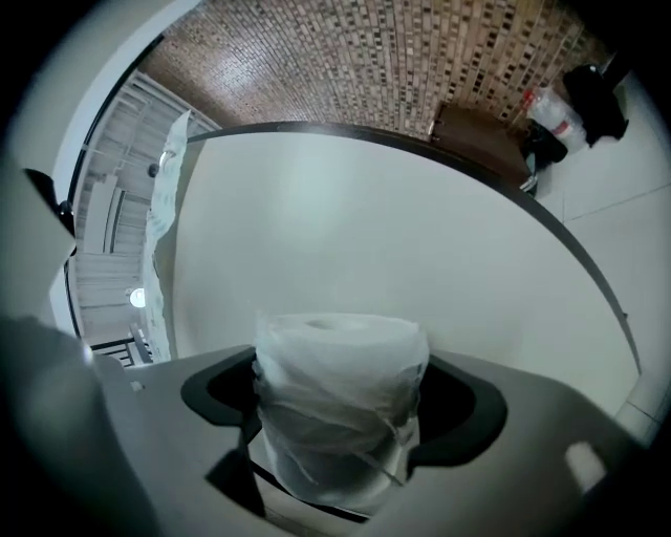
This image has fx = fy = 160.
What is the depth value of point 336,213? Answer in centimetres. Answer: 14.3
What is the depth value of point 412,269? Answer in centimetres. Answer: 12.5
What is the depth value of point 442,344? Answer in centimetres. Answer: 11.9
What is the depth value of point 417,179? Answer in centimetres. Answer: 11.9
What is the depth value of point 261,263? Answer in centimetres. Answer: 17.4
What is the depth value of point 247,274? Answer in centimetres. Answer: 18.3
Quick check: how far is point 336,213 from point 417,179? Answer in centimetres. Answer: 8.0
In the actual world, point 261,263 is how far from point 247,274? Answer in centimetres. Answer: 2.8
